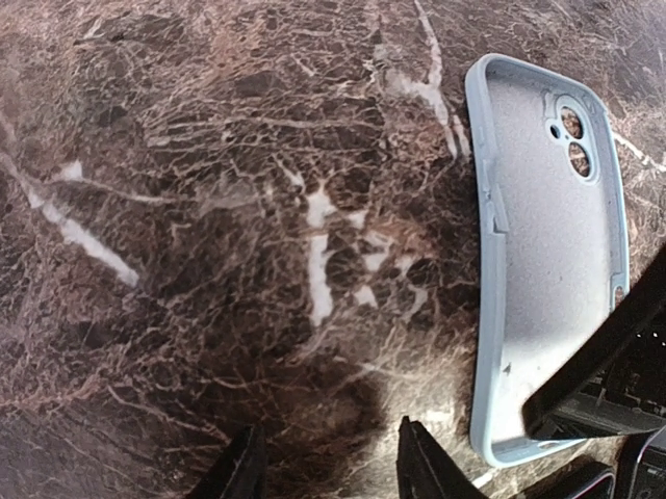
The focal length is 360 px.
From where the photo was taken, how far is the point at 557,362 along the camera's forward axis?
0.378 ft

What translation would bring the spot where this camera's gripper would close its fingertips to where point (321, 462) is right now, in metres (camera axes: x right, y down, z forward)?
(-0.003, 0.012, 0.006)

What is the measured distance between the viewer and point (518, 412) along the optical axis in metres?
0.111

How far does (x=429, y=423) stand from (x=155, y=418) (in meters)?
0.087

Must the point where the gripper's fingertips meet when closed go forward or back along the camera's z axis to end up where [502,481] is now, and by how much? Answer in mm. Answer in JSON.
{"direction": "forward", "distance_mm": 18}

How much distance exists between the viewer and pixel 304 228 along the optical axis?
0.102m

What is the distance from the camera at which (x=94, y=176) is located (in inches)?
3.60

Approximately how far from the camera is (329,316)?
0.102 meters

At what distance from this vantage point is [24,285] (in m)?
0.085

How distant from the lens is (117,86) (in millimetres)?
94

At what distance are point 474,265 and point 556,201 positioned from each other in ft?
0.161

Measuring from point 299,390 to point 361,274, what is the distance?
0.127 feet

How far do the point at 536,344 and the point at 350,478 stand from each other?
8.2 cm

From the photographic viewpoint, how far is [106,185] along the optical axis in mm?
92

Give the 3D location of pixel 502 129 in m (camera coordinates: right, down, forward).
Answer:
(0.066, -0.045, 0.117)

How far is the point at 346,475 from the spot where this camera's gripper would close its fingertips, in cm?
2.0

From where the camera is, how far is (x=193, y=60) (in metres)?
0.099

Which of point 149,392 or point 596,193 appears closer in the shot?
point 149,392

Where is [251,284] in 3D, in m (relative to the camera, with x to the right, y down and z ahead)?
(-0.020, 0.009, 0.099)

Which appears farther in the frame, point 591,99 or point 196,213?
point 591,99

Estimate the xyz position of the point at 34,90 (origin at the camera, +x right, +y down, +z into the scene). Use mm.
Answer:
(-102, -56, 88)

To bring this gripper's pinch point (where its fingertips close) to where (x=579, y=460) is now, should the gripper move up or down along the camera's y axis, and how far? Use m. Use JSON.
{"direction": "down", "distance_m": 0.045}

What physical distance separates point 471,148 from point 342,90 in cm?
4.9

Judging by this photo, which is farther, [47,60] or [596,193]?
[596,193]
